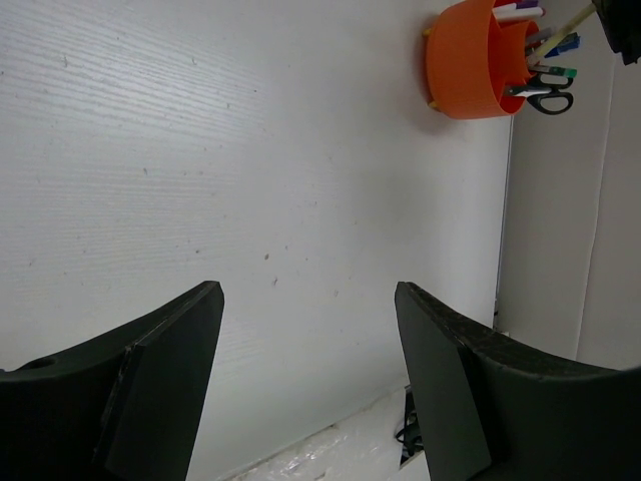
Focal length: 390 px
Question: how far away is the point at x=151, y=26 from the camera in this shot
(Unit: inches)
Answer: 10.8 in

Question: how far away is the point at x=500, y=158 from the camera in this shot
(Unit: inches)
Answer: 28.8 in

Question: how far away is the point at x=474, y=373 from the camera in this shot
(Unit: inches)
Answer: 2.9 in

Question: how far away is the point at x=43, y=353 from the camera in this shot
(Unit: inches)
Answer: 9.9 in

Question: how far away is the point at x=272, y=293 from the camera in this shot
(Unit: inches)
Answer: 14.9 in

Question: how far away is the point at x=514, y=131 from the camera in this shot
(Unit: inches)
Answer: 31.9 in

